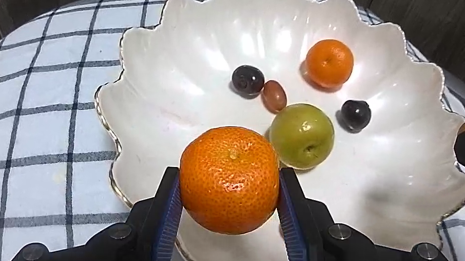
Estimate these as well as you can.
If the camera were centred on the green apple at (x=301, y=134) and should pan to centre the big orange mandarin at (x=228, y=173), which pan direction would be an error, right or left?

right

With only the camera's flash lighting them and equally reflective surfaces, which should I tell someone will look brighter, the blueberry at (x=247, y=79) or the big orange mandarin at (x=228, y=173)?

the big orange mandarin

